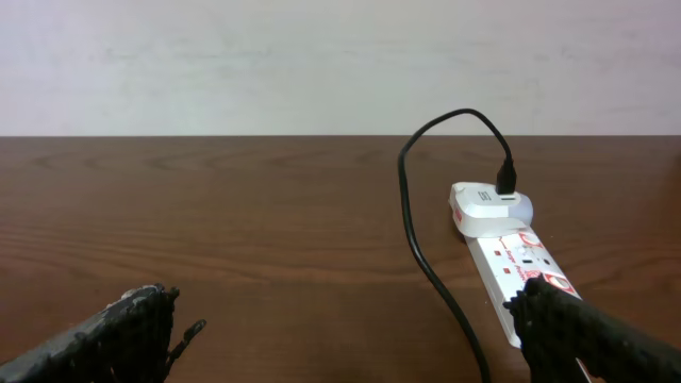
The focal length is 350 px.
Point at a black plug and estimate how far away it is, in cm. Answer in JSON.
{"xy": [507, 171], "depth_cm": 32.7}
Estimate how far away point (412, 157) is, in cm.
53.8
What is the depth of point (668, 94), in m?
0.561
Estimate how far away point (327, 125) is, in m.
0.621
